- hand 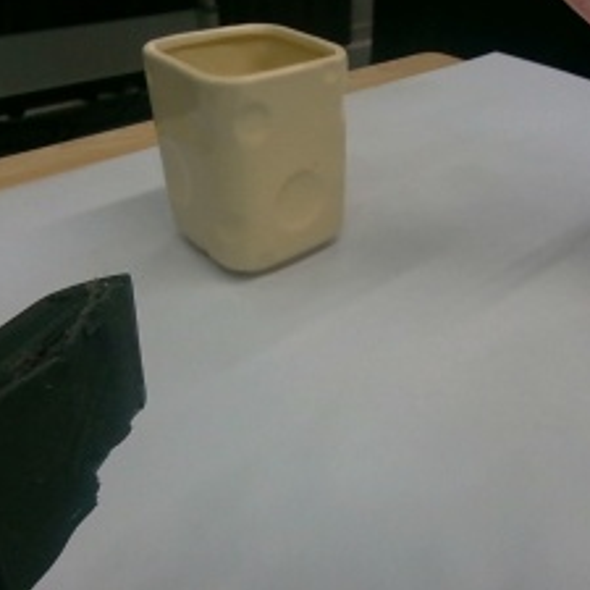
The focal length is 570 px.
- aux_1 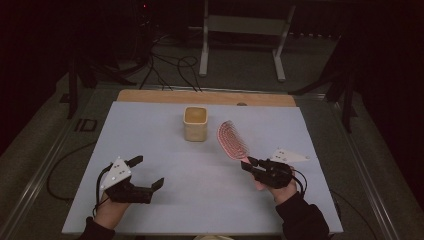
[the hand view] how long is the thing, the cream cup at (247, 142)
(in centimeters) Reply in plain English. In real life, the cream cup at (247, 142) is about 14 centimeters long.
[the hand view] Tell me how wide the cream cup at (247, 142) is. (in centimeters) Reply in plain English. The estimated width of the cream cup at (247, 142) is 10 centimeters.
